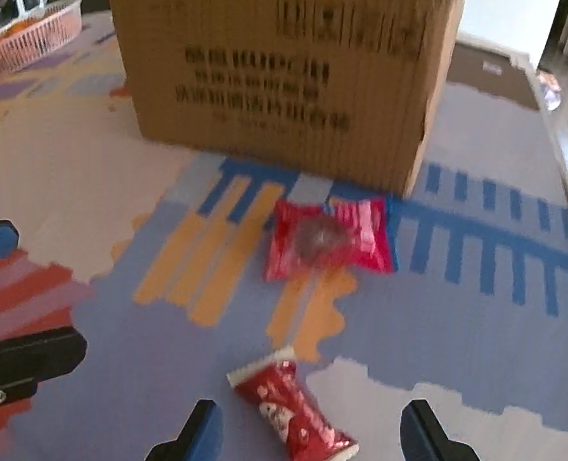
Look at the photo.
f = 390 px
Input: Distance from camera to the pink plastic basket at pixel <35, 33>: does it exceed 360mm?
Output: Yes
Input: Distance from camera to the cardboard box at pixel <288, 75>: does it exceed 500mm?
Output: No
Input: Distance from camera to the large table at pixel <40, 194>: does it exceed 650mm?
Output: No
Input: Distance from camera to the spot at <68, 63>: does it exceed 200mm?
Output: Yes
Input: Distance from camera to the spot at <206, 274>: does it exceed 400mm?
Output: No
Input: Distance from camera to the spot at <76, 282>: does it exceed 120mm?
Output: Yes
